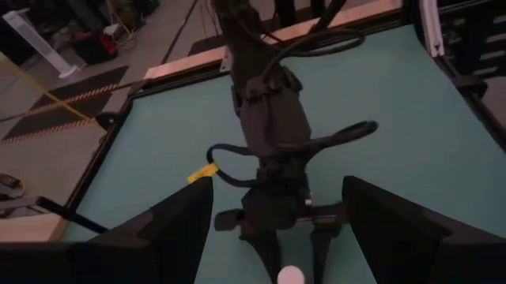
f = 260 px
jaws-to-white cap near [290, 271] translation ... right: 3 centimetres, then down: 15 centimetres, then forward: 10 centimetres
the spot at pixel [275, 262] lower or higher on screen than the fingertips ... lower
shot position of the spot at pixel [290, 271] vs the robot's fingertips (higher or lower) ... lower
